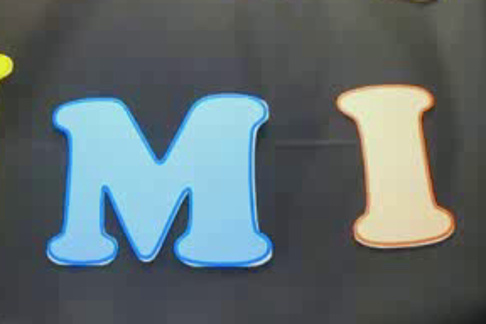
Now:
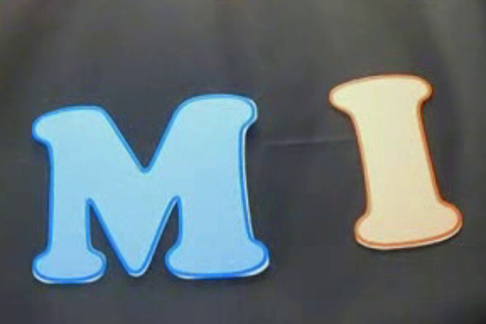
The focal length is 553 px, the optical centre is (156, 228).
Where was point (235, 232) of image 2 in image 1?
[242, 224]
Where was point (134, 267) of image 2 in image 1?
[144, 253]
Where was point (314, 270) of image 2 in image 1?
[314, 264]
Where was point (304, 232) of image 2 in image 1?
[306, 227]
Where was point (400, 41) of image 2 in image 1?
[407, 52]
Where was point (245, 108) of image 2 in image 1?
[257, 108]
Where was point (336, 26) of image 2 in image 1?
[347, 34]
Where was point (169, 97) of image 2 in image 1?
[186, 93]
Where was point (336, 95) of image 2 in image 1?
[343, 100]
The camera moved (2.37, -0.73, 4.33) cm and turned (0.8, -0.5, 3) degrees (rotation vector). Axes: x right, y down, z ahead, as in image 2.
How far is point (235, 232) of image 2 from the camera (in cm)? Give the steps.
Match in image 1: (242, 224)
Lens distortion: small
With the camera's turn undone = (242, 224) rotated by (-0.8, 0.5, -3) degrees = (247, 227)
Shift in x = 247 - 235 = 12 px
Pixels from centre = 247 - 156 = 91 px
Depth = (focal length · move right - pixels from centre · move ahead) / shift = (553 · 2.37 - 91 · 4.33) / 12 = (1310.61 - 394.03) / 12 = 916.58 / 12 = 76.4 cm
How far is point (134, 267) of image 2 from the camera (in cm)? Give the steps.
Match in image 1: (144, 253)
Lens distortion: too large to triangulate
Depth by eye ≈ 79.6 cm
